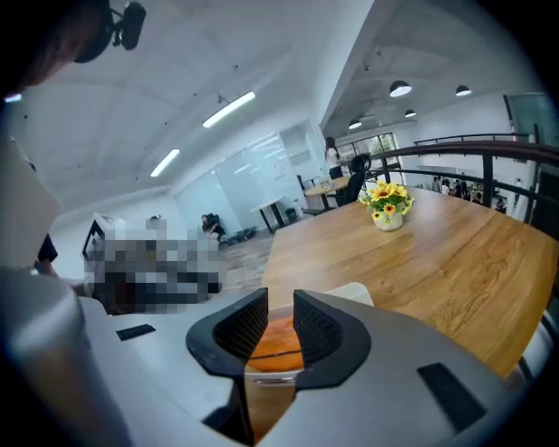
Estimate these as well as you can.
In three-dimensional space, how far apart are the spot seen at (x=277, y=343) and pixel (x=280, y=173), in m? 3.46
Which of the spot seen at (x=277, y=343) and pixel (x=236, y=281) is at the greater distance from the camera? pixel (x=236, y=281)
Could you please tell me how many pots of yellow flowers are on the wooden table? There is one pot of yellow flowers on the table.
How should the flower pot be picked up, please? Please grip the pot itself gently around its sides and keep it upright, taking care not to crush the petals.
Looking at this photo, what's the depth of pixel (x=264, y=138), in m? 2.99
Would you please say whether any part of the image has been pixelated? Yes, a patch on the left side of the image has been pixelated.
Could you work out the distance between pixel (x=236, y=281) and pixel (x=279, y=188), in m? 2.46
